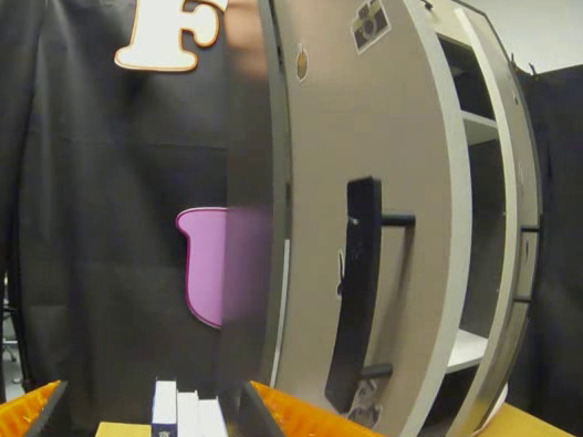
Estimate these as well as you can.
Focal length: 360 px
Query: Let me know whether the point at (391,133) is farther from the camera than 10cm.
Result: Yes
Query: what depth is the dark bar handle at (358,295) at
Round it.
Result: ~18cm
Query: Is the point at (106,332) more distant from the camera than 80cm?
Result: No
